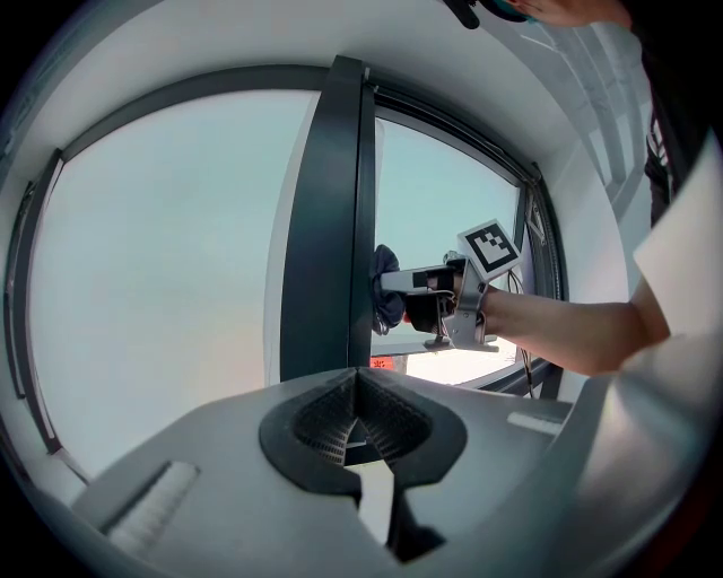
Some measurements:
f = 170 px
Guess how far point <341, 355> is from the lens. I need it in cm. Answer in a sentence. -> The distance between the lens and point <341, 355> is 18.8 centimetres.
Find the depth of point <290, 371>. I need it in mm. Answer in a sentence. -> Point <290, 371> is at a depth of 167 millimetres.
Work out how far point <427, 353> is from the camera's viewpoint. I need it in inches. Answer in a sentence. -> Point <427, 353> appears at a camera distance of 24.4 inches.
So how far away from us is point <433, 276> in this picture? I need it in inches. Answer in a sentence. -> Relative to the camera, point <433, 276> sits at a depth of 8.0 inches.
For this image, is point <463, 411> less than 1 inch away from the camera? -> No.
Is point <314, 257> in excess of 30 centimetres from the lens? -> No.
